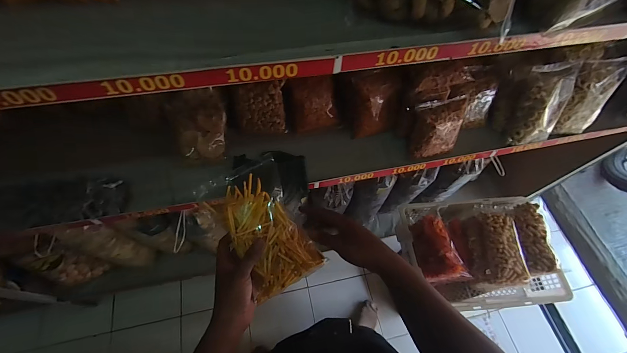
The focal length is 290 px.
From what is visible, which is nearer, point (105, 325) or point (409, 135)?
point (409, 135)

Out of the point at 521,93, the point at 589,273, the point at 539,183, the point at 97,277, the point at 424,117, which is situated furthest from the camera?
the point at 589,273

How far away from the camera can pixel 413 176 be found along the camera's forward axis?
102.0 centimetres

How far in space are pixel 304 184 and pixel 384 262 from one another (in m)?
0.270

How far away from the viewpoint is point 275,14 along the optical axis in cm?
46.9

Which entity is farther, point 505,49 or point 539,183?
point 539,183

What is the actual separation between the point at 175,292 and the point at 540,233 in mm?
1518

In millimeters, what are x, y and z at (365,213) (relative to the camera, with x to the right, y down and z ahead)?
(217, 152, 1191)

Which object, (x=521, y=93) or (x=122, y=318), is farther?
(x=122, y=318)

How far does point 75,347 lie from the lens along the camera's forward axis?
49.58 inches

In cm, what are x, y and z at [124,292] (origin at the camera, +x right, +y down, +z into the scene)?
(-88.9, 54.7, 135.3)

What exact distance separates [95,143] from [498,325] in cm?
179.7

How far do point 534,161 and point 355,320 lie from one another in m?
1.067

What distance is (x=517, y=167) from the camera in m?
1.306

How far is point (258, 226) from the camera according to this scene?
1.548 feet

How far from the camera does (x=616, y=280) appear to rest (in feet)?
4.861

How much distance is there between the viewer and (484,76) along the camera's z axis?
0.710 metres

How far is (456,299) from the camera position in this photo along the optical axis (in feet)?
3.418

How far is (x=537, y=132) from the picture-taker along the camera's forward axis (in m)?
0.724

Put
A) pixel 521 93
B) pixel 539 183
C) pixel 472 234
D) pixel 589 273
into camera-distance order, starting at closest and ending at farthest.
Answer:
1. pixel 521 93
2. pixel 472 234
3. pixel 539 183
4. pixel 589 273

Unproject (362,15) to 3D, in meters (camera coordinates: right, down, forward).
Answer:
(0.071, -0.234, 0.417)

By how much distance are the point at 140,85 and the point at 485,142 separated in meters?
0.788

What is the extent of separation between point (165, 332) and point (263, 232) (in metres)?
1.341
